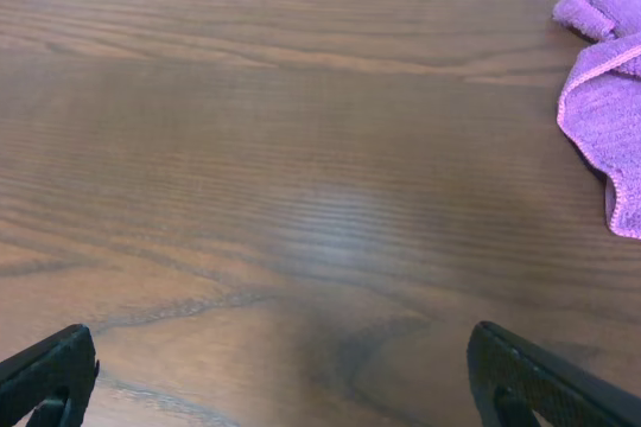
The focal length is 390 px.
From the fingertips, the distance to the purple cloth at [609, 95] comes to 0.280 m.
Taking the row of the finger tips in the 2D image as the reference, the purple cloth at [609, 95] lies above it.
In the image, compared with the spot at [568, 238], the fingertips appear lower.
